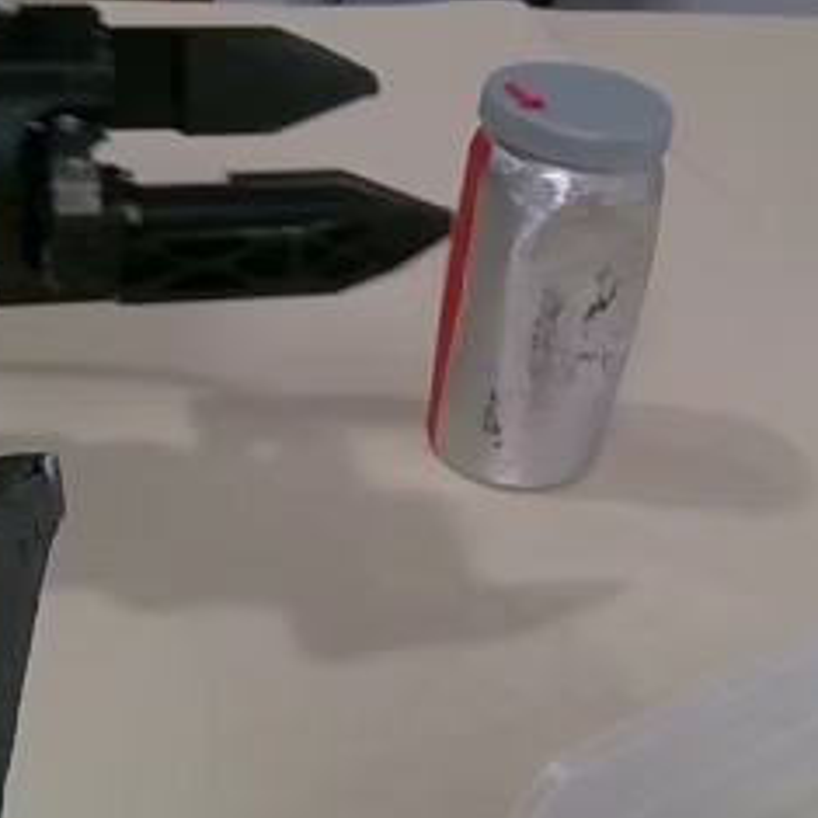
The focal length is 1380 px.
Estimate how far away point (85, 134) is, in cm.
28.2
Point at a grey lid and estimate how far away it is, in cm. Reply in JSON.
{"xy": [562, 113], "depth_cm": 34.0}
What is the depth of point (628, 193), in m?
0.344
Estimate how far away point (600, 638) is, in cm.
33.4
